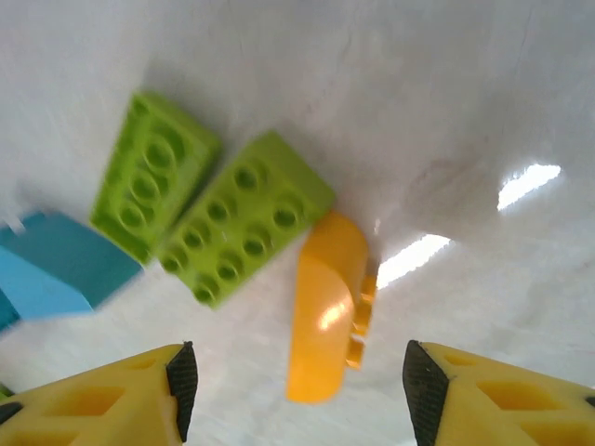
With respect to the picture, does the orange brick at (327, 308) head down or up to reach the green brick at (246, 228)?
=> Up
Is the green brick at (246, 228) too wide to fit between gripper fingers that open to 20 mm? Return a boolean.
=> True
